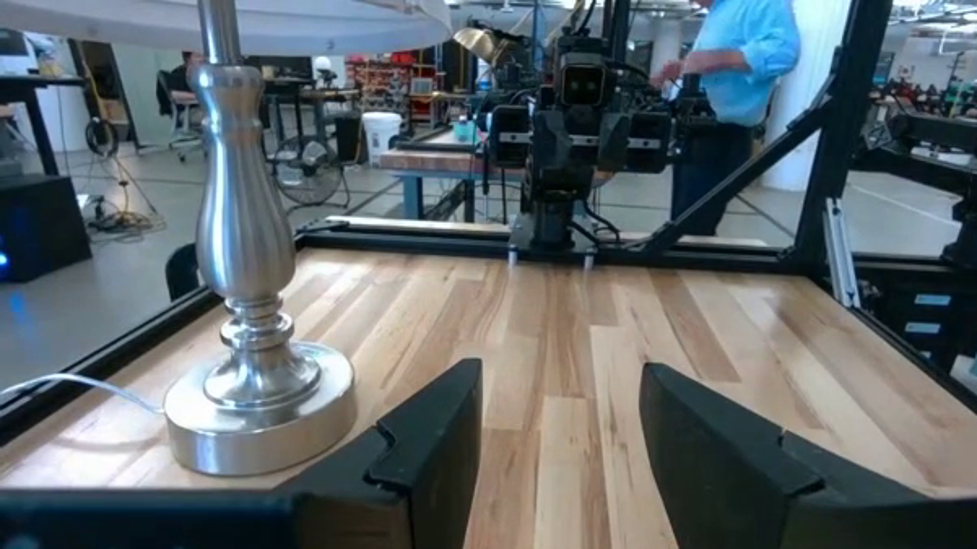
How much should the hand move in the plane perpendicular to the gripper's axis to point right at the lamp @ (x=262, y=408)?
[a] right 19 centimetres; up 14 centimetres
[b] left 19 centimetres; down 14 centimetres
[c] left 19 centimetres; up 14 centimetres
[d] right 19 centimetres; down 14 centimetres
[b]
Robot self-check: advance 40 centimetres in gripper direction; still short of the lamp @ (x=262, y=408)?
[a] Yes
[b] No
[b]
